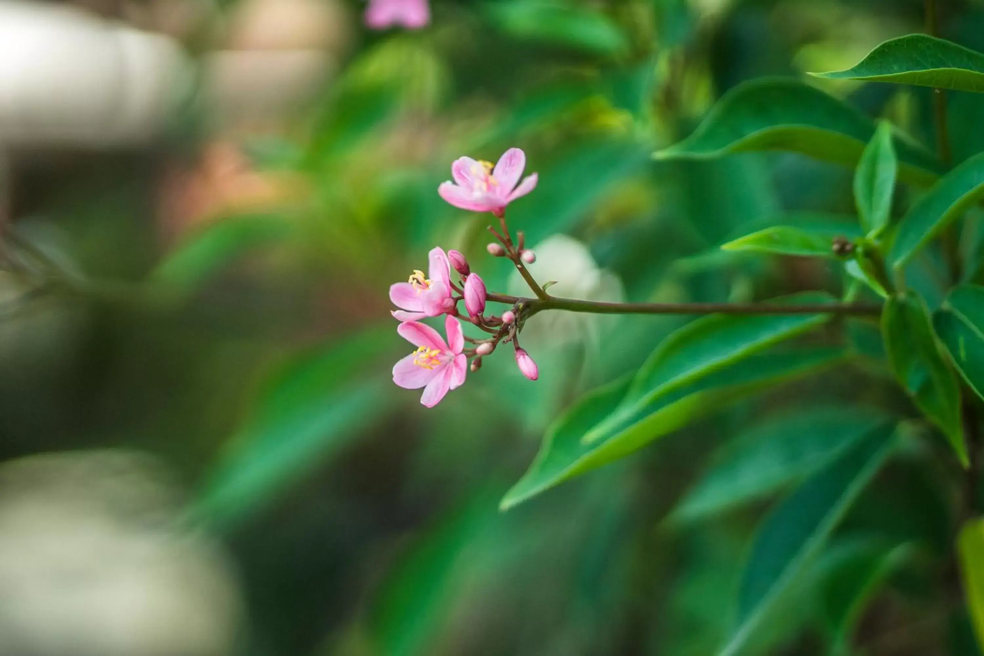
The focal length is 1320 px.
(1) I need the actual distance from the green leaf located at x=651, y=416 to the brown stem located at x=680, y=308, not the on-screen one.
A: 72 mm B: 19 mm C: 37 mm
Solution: C
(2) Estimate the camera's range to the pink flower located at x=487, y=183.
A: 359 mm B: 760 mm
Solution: A
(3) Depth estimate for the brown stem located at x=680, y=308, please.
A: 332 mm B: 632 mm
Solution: A
